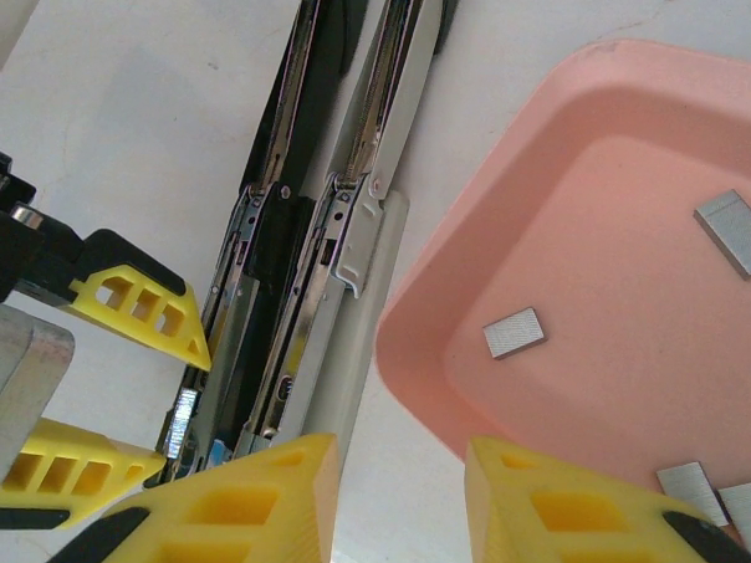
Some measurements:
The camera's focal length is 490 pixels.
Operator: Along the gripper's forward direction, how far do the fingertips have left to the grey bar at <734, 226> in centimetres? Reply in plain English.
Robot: The approach depth from the fingertips to the grey bar at <734, 226> is about 7.6 centimetres.
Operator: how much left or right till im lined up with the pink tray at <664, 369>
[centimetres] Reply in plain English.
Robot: The side-to-side move that centers the gripper on the pink tray is 8.3 centimetres right.
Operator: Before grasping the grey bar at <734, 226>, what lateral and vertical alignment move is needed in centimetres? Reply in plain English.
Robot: Depth aside, aligning with the grey bar at <734, 226> needs a move of 10.4 centimetres right and 2.0 centimetres up.
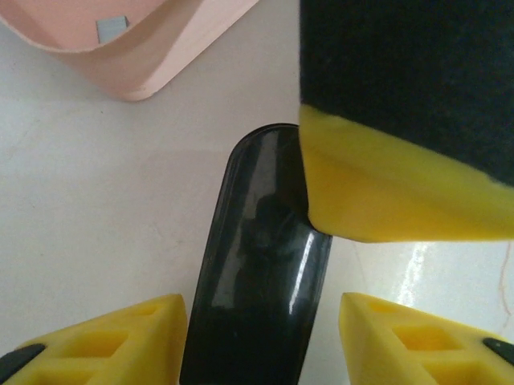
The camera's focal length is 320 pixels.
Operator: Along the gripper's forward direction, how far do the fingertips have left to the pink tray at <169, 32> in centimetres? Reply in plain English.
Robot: The approach depth from the fingertips to the pink tray is about 4.7 centimetres.
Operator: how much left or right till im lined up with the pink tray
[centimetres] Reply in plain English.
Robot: The side-to-side move that centers the gripper on the pink tray is 3.1 centimetres left.
